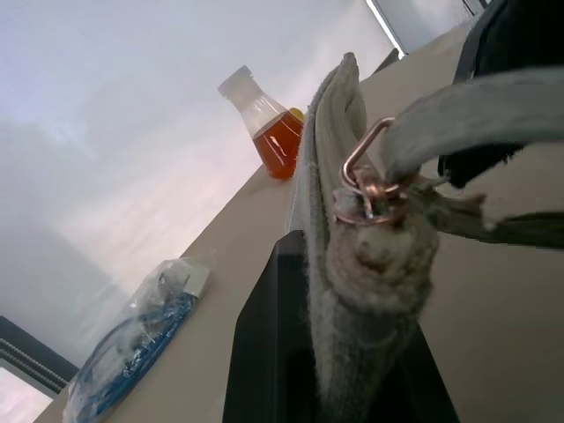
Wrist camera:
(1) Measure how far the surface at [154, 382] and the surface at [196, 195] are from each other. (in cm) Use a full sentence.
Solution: The distance separating the surface at [154, 382] and the surface at [196, 195] is roughly 52.7 cm.
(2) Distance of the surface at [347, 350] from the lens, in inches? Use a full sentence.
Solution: The surface at [347, 350] appears at a camera distance of 2.4 in.
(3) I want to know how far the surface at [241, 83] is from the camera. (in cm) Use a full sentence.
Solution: The camera sees the surface at [241, 83] at a depth of 51.5 cm.
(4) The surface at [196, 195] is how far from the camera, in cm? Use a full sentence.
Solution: The distance between the lens and the surface at [196, 195] is 83.7 cm.
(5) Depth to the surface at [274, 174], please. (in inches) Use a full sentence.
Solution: The surface at [274, 174] lies at roughly 22.0 in from the camera.
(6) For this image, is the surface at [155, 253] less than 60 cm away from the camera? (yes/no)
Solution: no
